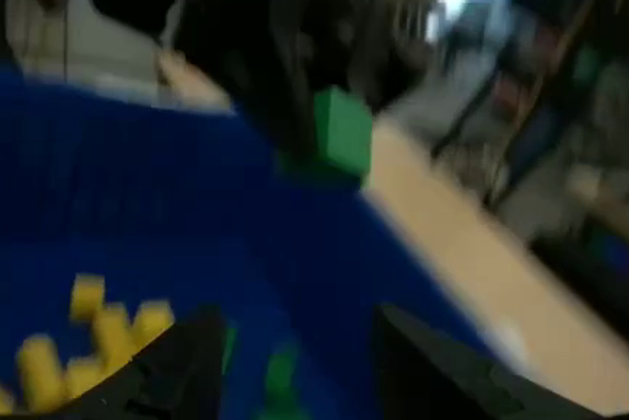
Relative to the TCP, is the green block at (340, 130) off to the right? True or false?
True.

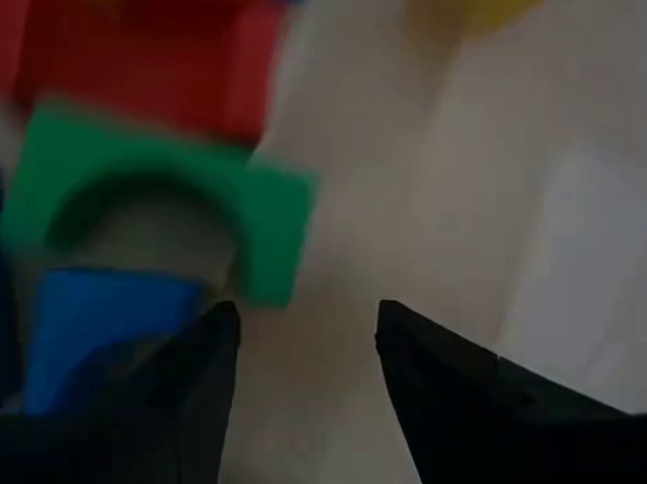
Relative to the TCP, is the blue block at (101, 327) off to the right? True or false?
False.

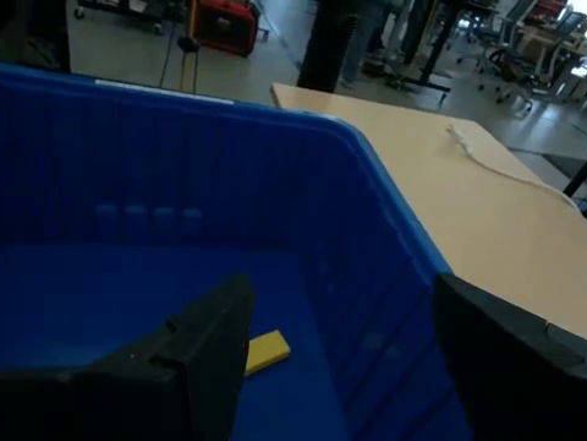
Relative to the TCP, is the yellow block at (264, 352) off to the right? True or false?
False.

